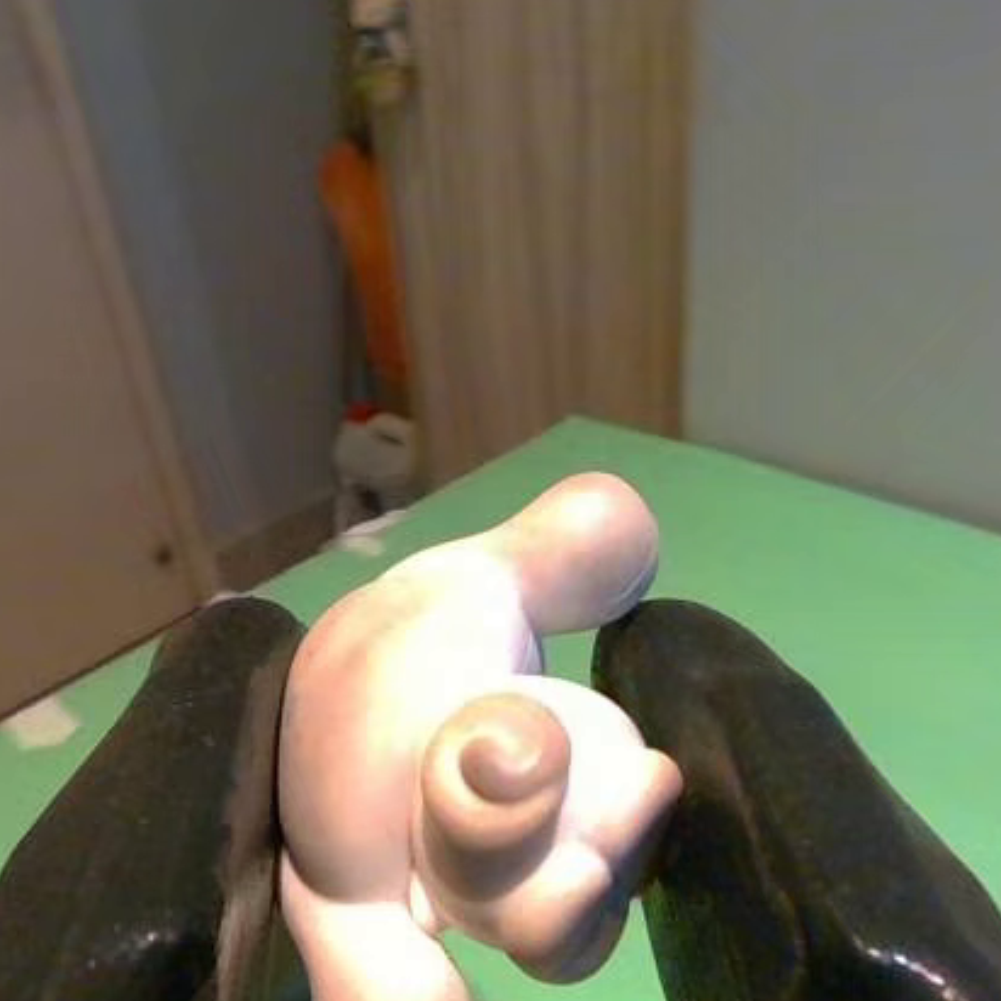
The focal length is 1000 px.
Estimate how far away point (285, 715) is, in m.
0.081
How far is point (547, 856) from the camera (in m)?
0.070
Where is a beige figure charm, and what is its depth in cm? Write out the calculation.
Pixel: (467, 793)
Edges: (281, 819), (678, 780)
Apparent span = sqrt((678 - 281)^2 + (819 - 780)^2) = 399 px
Physical span: about 3.0 cm
Depth = focal length * physical span / apparent span = 1000 * 3.0 / 399 = 7.5 cm
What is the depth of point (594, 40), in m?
0.794
